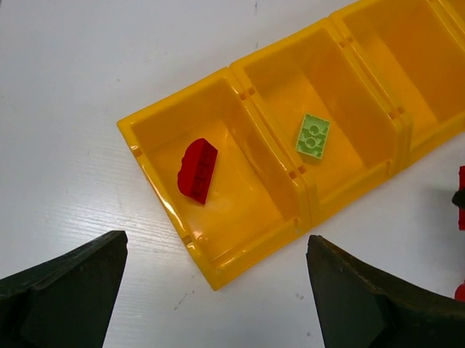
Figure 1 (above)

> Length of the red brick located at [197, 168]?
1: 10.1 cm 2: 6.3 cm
2
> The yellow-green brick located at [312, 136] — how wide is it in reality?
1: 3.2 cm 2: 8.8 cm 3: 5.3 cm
1
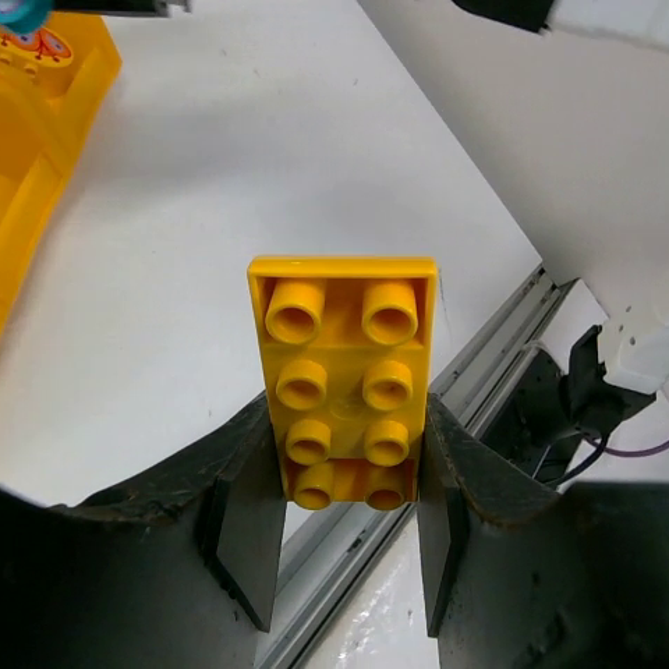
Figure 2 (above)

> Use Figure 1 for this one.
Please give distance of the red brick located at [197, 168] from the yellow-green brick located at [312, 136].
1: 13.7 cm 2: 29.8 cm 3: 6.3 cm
1
